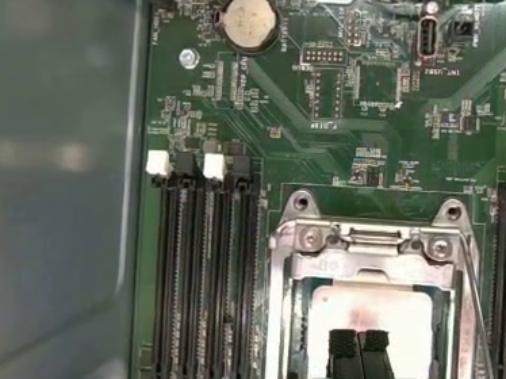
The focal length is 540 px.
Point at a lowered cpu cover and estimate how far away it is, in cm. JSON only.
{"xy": [367, 245], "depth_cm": 19.3}
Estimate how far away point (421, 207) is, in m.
0.197
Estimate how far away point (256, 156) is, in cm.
20.3
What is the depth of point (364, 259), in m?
0.191
